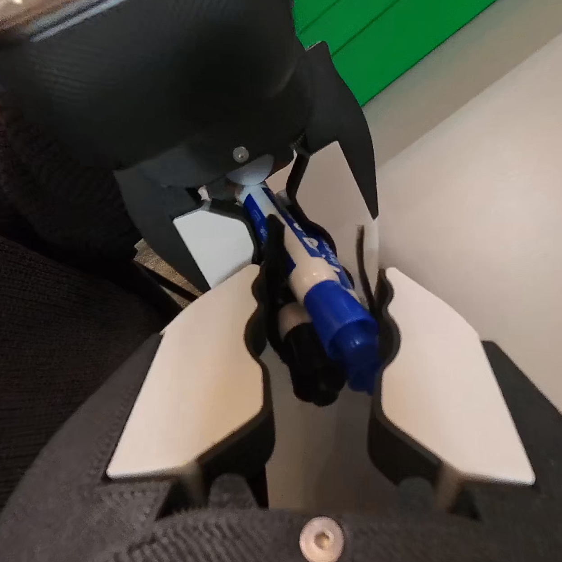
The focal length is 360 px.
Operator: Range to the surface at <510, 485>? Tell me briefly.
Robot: 56 mm.
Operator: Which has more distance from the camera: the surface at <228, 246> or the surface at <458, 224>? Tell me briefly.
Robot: I think the surface at <458, 224>.
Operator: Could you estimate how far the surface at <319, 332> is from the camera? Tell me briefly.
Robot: Its depth is about 111 mm.
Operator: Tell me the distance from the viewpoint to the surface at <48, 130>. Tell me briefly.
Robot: The surface at <48, 130> sits about 59 mm away.
